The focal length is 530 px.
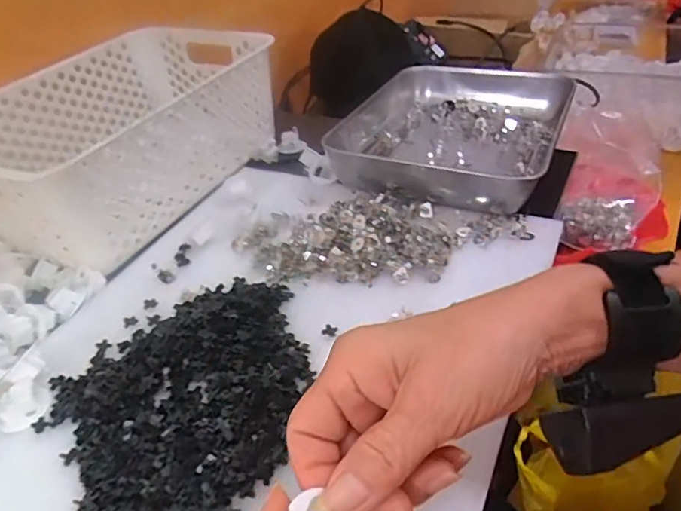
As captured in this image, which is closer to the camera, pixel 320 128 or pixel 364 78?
pixel 320 128

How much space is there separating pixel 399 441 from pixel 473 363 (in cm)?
4.1

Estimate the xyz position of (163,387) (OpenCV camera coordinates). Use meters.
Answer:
(-0.111, 0.082, 0.331)

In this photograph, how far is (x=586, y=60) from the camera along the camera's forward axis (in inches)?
45.17

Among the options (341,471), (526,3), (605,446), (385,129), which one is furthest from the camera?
(526,3)

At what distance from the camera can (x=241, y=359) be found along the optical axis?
337 mm

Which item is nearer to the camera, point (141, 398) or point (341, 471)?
point (341, 471)

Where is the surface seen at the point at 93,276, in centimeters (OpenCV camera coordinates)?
(-20.0, 1.7, 42.8)

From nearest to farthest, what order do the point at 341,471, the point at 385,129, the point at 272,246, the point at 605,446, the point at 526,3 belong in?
1. the point at 341,471
2. the point at 605,446
3. the point at 272,246
4. the point at 385,129
5. the point at 526,3

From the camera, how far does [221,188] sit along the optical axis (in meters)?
0.497

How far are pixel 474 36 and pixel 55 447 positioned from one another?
2.788 ft

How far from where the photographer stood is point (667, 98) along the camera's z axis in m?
0.954

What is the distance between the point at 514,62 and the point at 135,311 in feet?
2.406

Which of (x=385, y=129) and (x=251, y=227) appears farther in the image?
(x=385, y=129)

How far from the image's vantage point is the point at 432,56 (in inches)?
36.12

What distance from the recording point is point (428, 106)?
2.087ft

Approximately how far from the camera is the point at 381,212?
443 mm

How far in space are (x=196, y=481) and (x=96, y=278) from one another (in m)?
0.215

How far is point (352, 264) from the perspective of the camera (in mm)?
405

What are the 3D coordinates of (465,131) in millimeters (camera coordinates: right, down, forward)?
(140, -140, 597)

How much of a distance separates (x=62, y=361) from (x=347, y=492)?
25.3 cm

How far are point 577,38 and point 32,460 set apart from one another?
158.3 cm

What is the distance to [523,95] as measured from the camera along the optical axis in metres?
0.592
